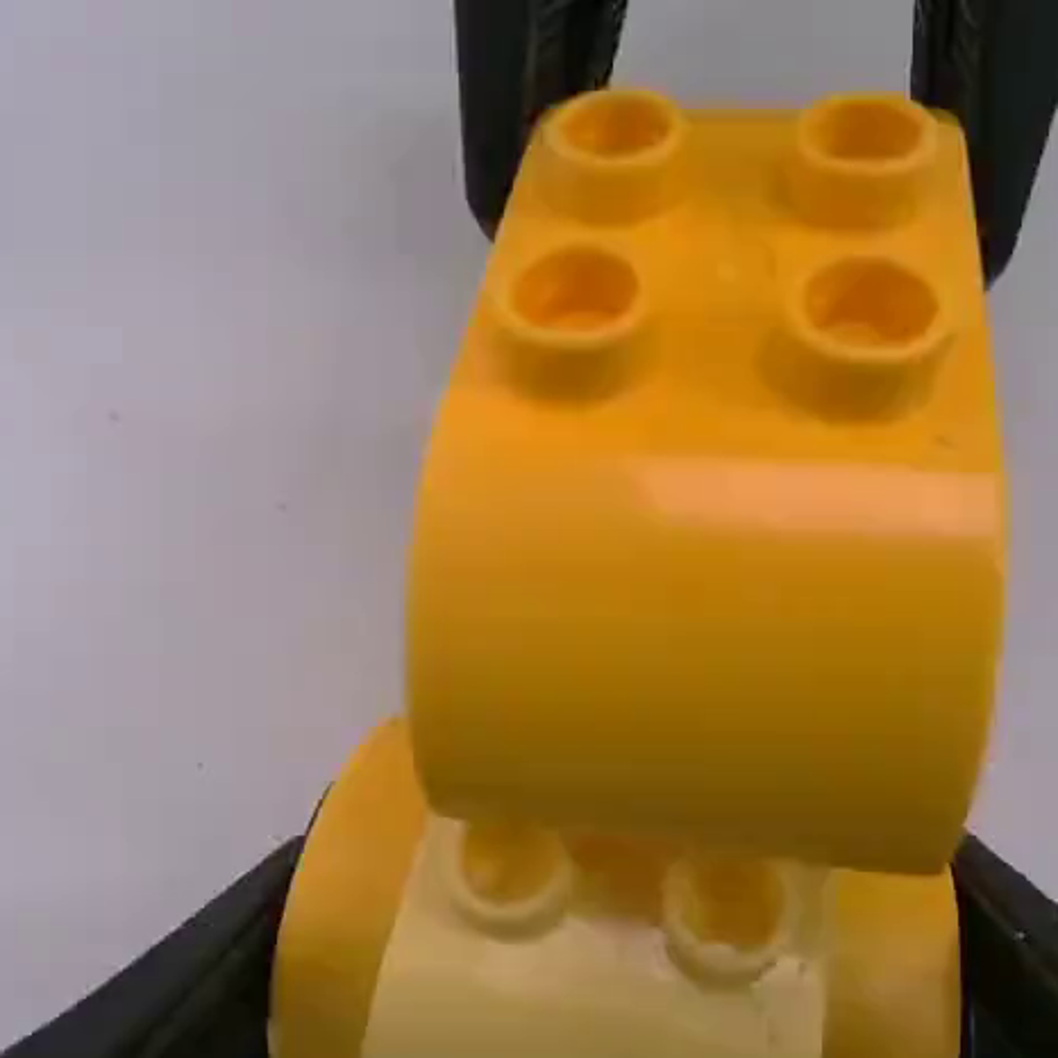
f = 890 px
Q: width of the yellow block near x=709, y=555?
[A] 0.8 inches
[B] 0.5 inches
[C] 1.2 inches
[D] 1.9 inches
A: [C]
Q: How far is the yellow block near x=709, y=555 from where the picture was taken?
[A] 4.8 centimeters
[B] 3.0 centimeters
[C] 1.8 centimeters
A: [A]
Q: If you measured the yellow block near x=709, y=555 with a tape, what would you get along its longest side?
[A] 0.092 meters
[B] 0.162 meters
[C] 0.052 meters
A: [C]
